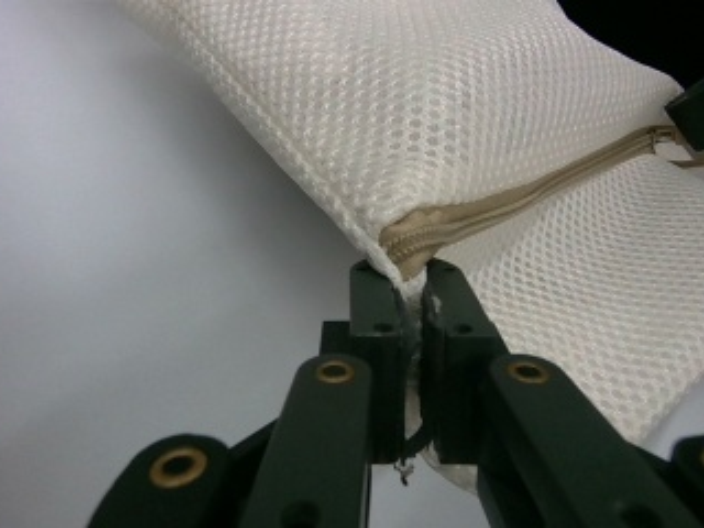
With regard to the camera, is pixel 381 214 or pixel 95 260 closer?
pixel 381 214

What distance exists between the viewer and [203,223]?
0.204 meters

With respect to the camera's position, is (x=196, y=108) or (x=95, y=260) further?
(x=196, y=108)

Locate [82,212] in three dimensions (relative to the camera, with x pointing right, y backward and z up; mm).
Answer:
(-106, -189, 20)

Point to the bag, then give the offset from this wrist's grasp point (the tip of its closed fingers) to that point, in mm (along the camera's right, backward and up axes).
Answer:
[469,113], offset (23, -30, 53)

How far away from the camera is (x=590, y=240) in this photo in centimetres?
16.9

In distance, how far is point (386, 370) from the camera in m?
0.079

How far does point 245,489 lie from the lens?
0.208 ft

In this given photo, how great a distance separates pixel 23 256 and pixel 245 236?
8.0cm

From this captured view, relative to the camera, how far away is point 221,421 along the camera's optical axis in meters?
0.154

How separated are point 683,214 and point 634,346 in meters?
0.095

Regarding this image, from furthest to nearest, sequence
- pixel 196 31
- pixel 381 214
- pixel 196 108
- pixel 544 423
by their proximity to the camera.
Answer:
pixel 196 108 → pixel 196 31 → pixel 381 214 → pixel 544 423

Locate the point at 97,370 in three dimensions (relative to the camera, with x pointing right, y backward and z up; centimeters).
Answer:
(-8.1, -15.3, -3.4)

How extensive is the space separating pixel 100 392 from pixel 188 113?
15.3 centimetres

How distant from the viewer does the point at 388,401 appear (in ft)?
0.260

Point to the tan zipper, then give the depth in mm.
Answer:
(513, 199), 155 mm

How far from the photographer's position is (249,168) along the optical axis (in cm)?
23.5

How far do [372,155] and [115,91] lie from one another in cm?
18.5

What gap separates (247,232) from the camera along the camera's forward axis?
0.683 feet
